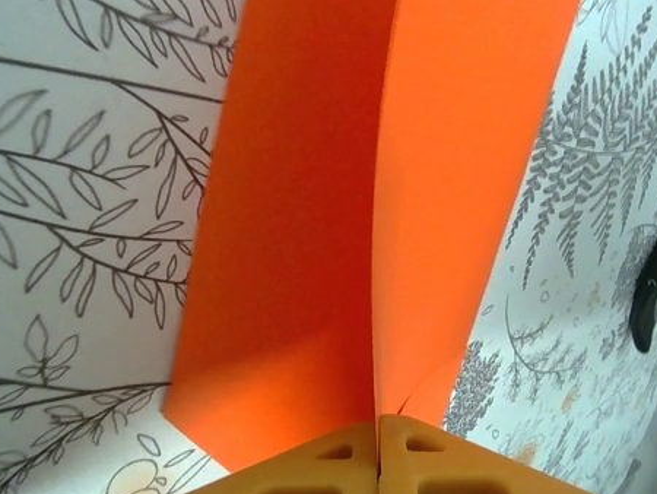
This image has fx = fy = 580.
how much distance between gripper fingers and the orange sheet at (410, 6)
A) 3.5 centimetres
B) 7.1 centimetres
B)
